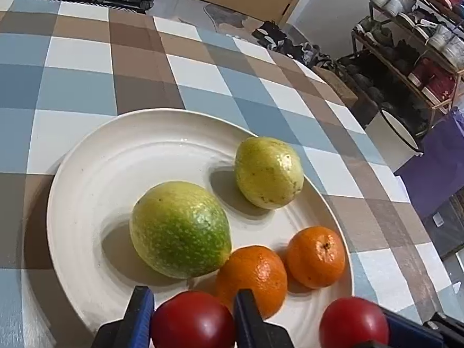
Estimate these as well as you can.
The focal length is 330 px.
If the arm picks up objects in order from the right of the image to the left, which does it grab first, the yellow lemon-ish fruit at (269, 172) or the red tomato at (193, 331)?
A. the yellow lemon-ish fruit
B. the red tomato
A. the yellow lemon-ish fruit
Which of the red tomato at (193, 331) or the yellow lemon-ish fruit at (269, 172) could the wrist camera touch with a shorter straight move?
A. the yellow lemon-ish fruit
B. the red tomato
B. the red tomato
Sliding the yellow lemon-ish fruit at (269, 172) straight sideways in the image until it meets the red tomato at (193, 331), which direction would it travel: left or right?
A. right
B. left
B. left
